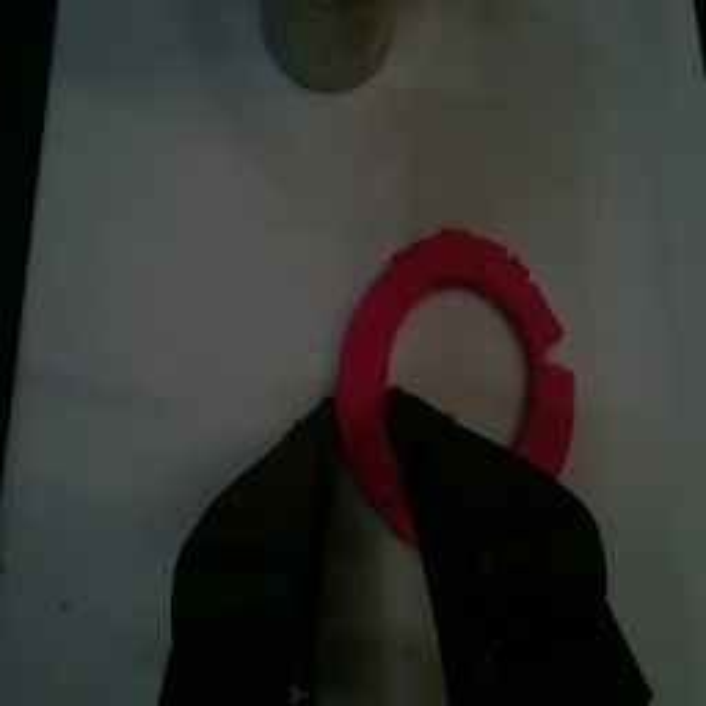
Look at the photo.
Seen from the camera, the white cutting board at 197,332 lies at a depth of 14.5 centimetres.
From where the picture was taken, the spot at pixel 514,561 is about 7.1 centimetres away.
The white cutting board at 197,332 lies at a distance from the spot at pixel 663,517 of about 17.2 centimetres.
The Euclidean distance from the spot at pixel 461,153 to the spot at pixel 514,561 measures 12.3 centimetres.
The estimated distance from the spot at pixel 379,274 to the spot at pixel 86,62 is 11.8 centimetres.
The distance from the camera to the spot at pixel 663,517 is 15.3 centimetres.
